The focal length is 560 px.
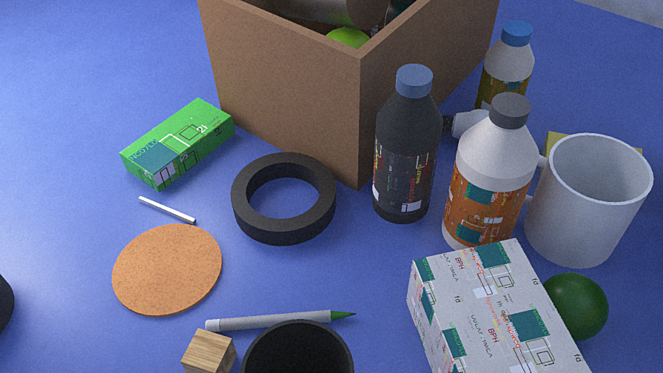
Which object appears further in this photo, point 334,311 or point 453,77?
point 453,77

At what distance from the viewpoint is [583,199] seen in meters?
0.464

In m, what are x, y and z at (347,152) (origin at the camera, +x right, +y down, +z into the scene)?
(0.016, -0.034, 0.564)

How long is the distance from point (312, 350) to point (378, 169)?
0.602 feet

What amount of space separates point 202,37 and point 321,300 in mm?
457

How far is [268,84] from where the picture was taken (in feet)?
1.889

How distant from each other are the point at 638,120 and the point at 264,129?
17.31 inches

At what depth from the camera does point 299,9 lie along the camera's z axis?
0.602m

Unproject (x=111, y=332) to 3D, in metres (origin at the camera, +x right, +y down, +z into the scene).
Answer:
(-0.194, 0.129, 0.495)

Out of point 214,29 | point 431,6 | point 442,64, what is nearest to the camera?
point 431,6

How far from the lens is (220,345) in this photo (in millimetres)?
452

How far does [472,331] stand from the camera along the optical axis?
1.361ft

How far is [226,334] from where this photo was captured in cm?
49.2

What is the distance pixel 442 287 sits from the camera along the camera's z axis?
17.33 inches

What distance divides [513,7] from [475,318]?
57.0cm

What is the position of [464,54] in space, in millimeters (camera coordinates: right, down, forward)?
(160, -159, 675)

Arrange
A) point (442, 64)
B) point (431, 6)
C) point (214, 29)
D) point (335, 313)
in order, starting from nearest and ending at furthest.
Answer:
point (335, 313) < point (431, 6) < point (214, 29) < point (442, 64)

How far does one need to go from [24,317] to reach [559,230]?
48.8 cm

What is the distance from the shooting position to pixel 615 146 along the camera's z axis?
0.510 metres

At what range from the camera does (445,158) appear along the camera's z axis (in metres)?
0.628

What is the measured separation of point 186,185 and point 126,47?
0.288 m

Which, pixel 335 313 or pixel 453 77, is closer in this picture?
pixel 335 313
